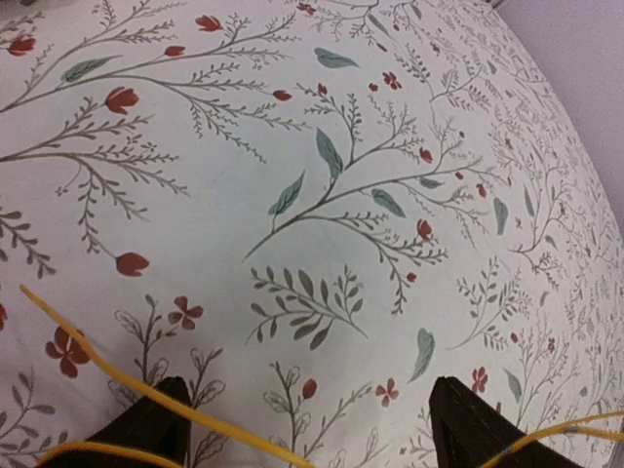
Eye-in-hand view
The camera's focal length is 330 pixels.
Query: In three-dimensional space, how far apart are the spot at pixel <101, 146> and the spot at pixel <450, 195>? (Unit: cm) Just the number.
Result: 19.2
Query: Range to the spot at pixel <61, 396>? (Unit: cm) Just the number.
Result: 8.1
Query: How much distance separates the camera from the spot at pixel <450, 195>? (Unit: cm) Just the number.
Result: 19.6
Query: At what distance from the camera does the spot at pixel <321, 435> appear? (Unit: cm) Just the number.
Result: 11.5
